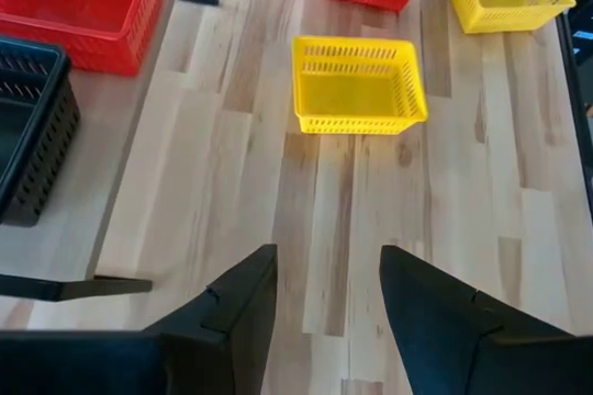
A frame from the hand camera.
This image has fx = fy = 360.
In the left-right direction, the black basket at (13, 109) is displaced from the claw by 21.9 centimetres left.
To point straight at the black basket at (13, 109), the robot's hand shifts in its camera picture up.
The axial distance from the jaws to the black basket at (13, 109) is 16.2 centimetres.
